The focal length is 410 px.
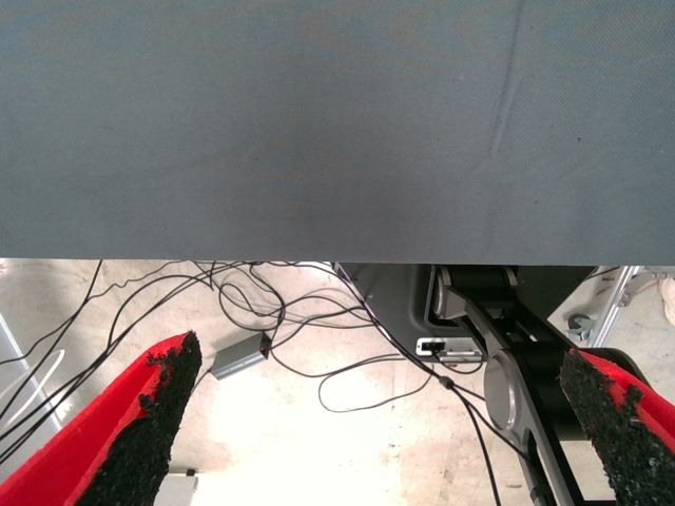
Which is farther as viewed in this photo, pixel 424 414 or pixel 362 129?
pixel 424 414

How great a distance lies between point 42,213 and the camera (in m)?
0.236

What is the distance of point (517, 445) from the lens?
1.709ft

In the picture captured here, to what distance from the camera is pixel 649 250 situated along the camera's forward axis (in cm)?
25.6

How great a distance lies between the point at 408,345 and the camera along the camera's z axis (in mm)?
1050

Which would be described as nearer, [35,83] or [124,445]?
[124,445]

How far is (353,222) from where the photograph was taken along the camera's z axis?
243mm

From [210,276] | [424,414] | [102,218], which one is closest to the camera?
[102,218]

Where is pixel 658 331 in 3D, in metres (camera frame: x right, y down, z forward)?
(1.125, 0.267, 1.453)

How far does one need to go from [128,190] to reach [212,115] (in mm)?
68

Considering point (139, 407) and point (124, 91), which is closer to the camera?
point (139, 407)

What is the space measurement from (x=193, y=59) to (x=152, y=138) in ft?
0.156

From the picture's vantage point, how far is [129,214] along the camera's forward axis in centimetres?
23.7

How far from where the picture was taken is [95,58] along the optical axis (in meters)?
0.195

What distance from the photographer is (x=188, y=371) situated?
0.293 ft

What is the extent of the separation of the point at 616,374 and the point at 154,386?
3.59 inches

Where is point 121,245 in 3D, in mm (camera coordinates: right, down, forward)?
(-135, -7, 248)

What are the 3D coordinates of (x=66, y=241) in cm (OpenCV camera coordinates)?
(-16.8, -0.9, 24.6)

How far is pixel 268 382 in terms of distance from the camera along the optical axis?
1608mm

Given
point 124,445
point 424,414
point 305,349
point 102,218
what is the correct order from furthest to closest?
point 424,414 → point 305,349 → point 102,218 → point 124,445

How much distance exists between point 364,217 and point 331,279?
44.30 inches

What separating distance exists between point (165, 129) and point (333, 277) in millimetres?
1153

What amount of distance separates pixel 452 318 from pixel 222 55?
79.8 cm
